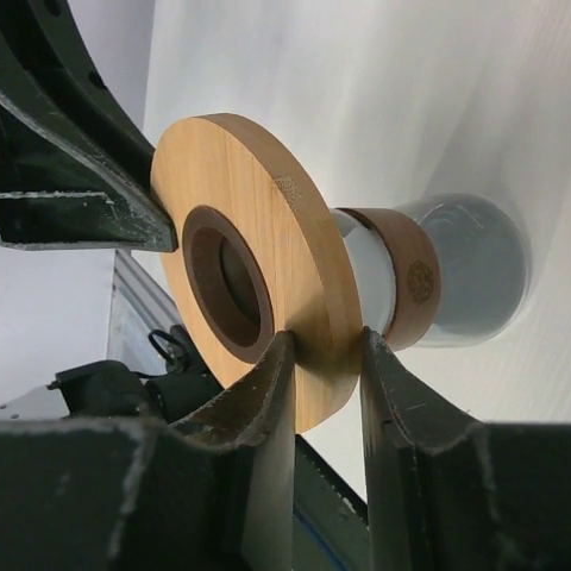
the round wooden coaster at <259, 268> horizontal side vs hand ... left
